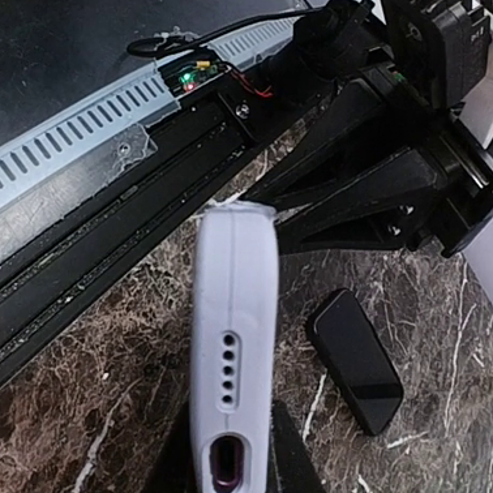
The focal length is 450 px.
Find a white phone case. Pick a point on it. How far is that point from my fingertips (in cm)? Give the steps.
Where the fingertips would meet: pixel (231, 419), depth: about 9.4 cm
White phone case: pixel (235, 283), depth: about 6.0 cm
Ahead = object depth - fingertip depth = 6.0 - 9.4 = -3.4 cm
Right of the fingertips: about 0.0 cm
Down from the fingertips: about -4.0 cm
Straight-line distance = sqrt(ahead^2 + right^2 + down^2) = sqrt((-3.4)^2 + 0.0^2 + (-4.0)^2) = 5.2 cm
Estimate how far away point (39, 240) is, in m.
0.283
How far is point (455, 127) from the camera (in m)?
0.178
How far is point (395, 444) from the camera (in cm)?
40.8
